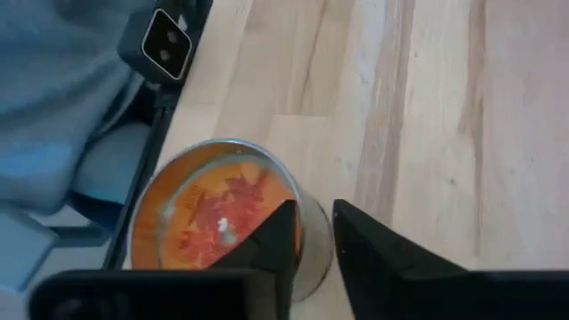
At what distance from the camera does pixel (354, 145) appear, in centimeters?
20.3
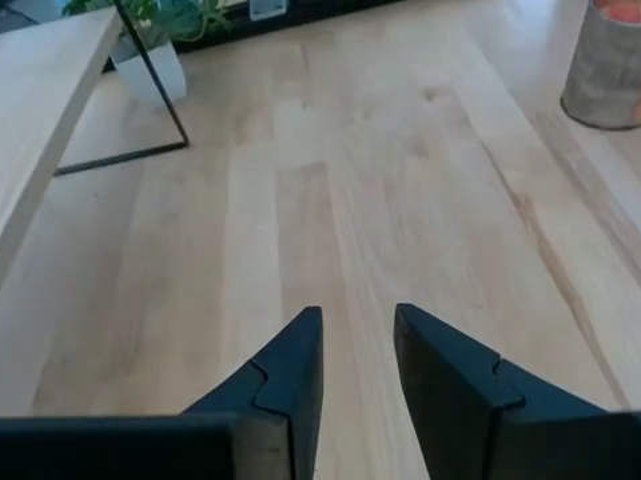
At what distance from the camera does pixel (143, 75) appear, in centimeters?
48.3
